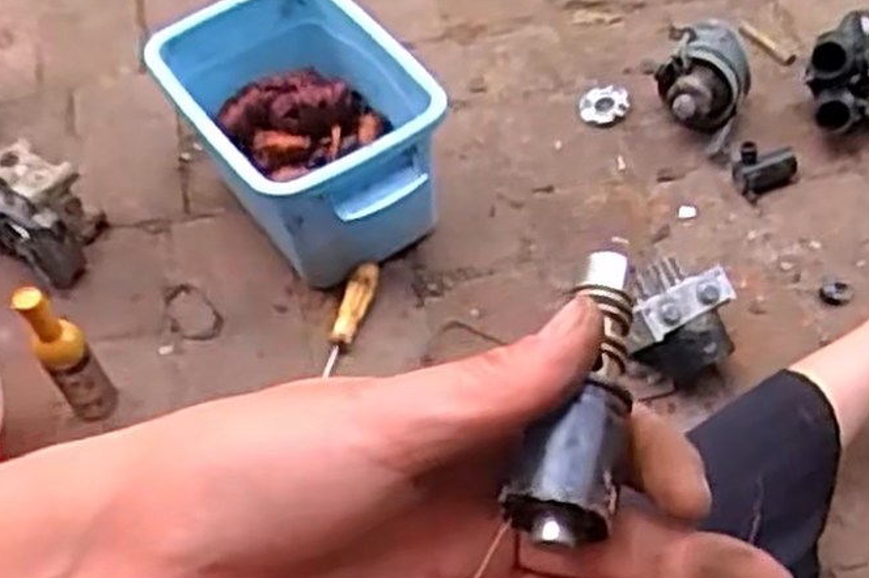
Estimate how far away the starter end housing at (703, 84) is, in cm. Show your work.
Endpoints: (704, 21), (704, 134)
Real span ≈ 11.4 cm
Span in pixels = 134 − 21 = 113 px
Focal length ≈ 1040 px
Distance from the camera = focal length × real span ÷ span in pixels = 1040 × 11.4 ÷ 113 = 104.9 cm
